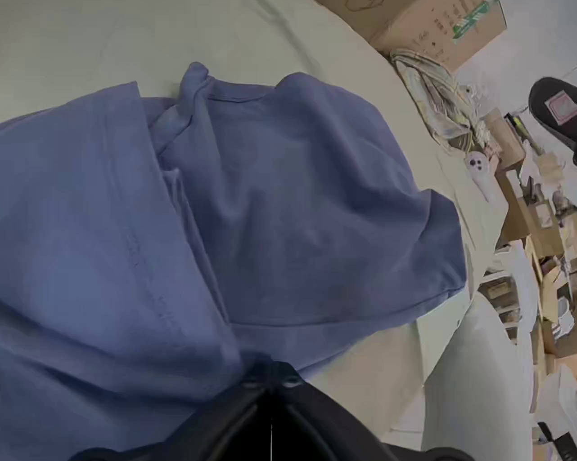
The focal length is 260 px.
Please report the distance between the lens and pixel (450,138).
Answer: 462 millimetres
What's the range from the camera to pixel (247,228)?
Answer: 122 millimetres
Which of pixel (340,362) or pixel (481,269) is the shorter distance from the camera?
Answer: pixel (340,362)
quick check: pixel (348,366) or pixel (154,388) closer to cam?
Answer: pixel (154,388)
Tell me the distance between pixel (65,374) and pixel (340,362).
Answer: 141 millimetres
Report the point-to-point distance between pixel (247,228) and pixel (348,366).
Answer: 102 millimetres
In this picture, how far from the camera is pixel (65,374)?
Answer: 62 millimetres
